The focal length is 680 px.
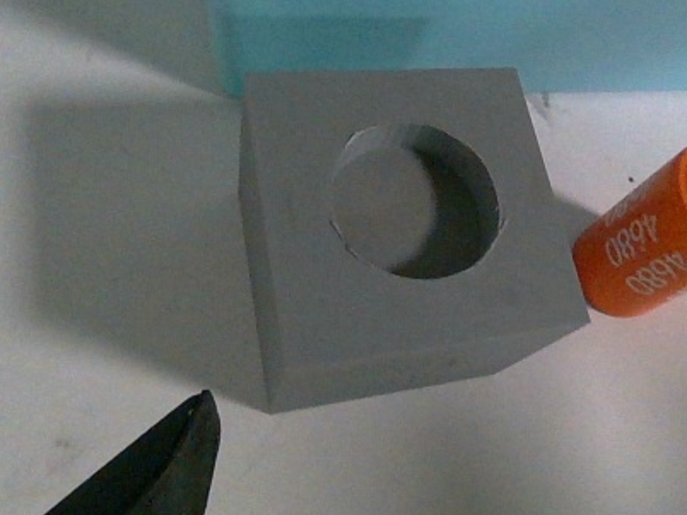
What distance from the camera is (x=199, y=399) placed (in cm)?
10.1

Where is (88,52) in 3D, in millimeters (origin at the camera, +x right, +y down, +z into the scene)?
(-103, -83, 288)

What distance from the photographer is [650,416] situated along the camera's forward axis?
0.27 meters

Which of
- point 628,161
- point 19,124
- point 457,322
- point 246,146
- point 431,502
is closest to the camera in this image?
point 457,322

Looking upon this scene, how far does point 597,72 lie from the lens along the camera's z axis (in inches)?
11.82

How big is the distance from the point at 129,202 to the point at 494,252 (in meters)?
0.14

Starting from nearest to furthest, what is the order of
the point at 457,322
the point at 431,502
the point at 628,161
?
the point at 457,322
the point at 431,502
the point at 628,161

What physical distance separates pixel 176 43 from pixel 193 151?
0.05 metres

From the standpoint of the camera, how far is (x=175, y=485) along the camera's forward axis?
0.09 meters

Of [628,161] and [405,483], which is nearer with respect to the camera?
[405,483]

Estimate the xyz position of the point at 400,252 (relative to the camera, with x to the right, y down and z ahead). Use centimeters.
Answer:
(1.7, -0.2, 20.2)

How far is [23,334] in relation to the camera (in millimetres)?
244

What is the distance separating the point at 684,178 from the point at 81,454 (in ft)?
0.72

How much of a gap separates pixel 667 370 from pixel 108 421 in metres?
0.22

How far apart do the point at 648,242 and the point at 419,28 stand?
114 mm

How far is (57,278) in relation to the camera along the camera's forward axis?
253 mm

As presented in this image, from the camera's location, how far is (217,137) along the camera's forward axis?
28.3 centimetres

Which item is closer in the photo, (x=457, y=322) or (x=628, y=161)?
(x=457, y=322)

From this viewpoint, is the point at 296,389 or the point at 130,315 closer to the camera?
the point at 296,389

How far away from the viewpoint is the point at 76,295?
0.25 meters

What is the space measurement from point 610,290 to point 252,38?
168mm

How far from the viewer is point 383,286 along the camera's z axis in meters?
0.18

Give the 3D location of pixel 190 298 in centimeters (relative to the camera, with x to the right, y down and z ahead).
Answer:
(-5.5, 1.5, 25.7)
